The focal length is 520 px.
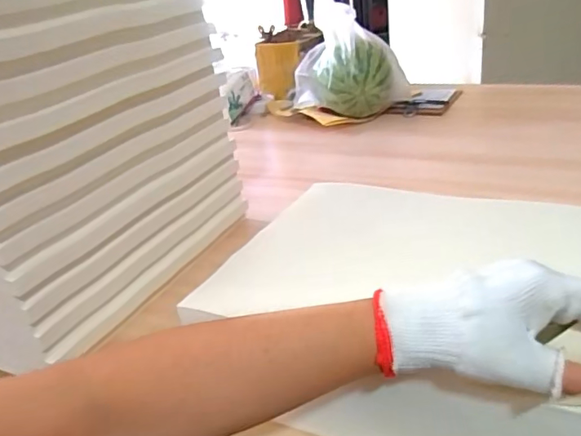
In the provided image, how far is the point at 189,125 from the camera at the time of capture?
2.189 ft

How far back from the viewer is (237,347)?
0.319m

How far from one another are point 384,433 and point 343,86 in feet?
2.762

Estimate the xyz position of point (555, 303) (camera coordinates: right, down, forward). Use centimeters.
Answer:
(15.0, 4.8, 28.4)

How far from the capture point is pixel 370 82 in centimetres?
112.0

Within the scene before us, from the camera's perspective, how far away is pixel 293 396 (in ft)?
1.046

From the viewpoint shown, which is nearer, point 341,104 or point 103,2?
point 103,2

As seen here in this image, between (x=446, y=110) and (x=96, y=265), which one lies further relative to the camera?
(x=446, y=110)

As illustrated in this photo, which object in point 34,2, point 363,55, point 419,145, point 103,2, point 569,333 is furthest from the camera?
point 363,55

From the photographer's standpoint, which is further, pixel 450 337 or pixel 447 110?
pixel 447 110

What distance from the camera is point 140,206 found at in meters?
0.607

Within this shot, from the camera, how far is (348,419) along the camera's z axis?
0.402 m

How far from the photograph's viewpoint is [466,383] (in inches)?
12.77

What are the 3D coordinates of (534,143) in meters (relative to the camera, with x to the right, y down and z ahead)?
(0.456, -0.139, 0.942)

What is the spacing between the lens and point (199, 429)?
0.318m

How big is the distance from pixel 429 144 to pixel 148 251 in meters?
0.592

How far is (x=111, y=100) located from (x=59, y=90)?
62 millimetres

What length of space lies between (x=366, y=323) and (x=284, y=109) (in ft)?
3.231

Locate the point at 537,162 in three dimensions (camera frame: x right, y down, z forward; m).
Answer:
(0.426, -0.096, 0.870)

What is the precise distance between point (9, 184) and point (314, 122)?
0.804 meters

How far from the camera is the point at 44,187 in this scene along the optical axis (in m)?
0.489

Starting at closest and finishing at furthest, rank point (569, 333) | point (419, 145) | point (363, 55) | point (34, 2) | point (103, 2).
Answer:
1. point (569, 333)
2. point (34, 2)
3. point (103, 2)
4. point (419, 145)
5. point (363, 55)

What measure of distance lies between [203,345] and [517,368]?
0.186 meters
